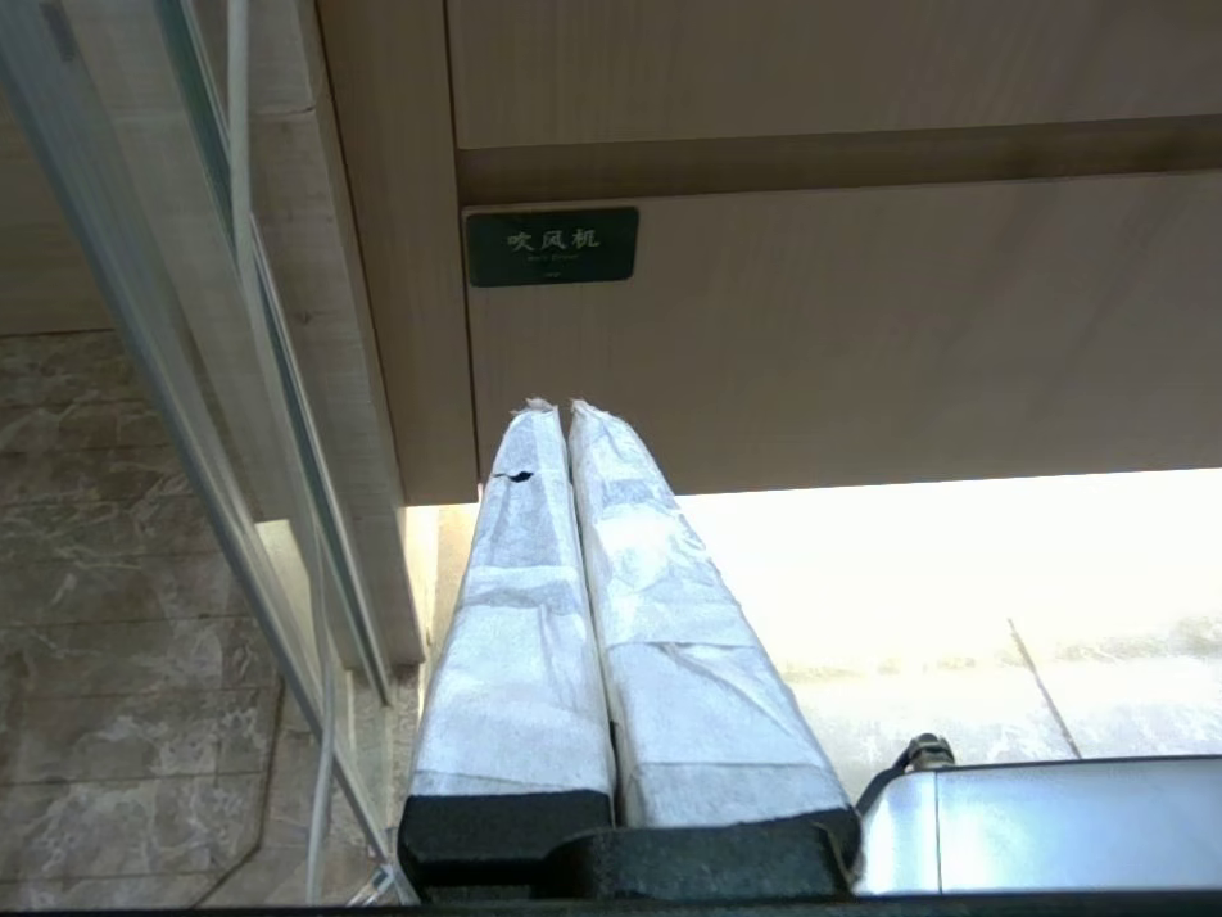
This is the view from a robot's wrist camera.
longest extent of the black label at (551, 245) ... 10.1 cm
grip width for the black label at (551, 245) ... 4.6 cm
